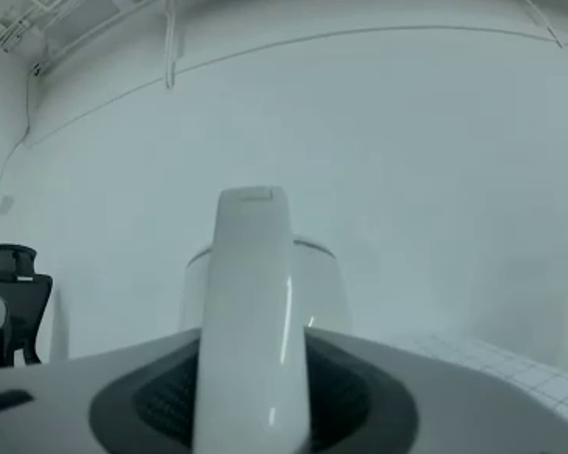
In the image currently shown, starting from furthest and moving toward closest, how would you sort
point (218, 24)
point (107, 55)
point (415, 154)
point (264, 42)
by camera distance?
point (107, 55)
point (218, 24)
point (264, 42)
point (415, 154)

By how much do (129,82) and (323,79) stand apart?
1.155 meters

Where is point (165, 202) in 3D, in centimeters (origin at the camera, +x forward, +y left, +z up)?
(88.9, 49.0, 9.9)

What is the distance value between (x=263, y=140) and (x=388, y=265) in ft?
2.117

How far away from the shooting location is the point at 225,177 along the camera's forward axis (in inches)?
34.26

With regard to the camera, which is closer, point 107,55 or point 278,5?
point 278,5

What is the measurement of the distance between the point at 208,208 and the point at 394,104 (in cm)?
84.5

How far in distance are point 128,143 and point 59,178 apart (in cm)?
59.6

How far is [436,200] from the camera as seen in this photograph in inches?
29.33

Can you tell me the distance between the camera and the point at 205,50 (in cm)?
104.0

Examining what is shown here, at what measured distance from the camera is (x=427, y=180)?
0.762 metres

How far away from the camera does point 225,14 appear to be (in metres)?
1.096

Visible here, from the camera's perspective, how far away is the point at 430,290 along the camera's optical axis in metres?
0.698

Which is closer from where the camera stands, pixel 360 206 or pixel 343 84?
pixel 360 206

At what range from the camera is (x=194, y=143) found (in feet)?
3.030

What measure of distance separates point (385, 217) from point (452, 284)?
1.042ft

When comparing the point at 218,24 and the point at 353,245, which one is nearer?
the point at 353,245

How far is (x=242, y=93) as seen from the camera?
93.8 cm

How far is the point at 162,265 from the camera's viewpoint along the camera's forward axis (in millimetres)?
838

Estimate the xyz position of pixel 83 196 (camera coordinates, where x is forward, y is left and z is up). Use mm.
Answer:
(980, 1065, 152)

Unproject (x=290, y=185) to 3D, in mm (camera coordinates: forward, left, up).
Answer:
(828, -26, 150)

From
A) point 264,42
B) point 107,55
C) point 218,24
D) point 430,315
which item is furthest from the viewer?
point 107,55

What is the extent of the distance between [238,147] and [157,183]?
1.281 feet
